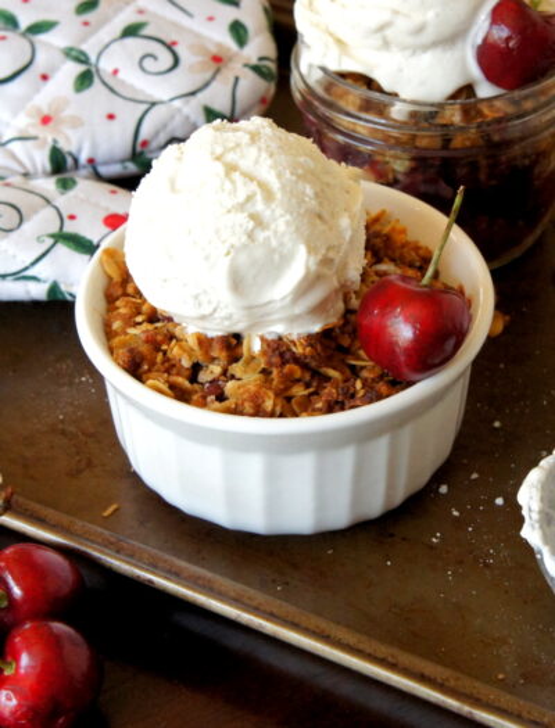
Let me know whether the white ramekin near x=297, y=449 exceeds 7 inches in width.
Nope
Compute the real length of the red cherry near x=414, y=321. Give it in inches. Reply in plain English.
That's around 1.7 inches.
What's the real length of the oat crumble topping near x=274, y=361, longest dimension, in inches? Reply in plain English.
I'd say 3.0 inches.
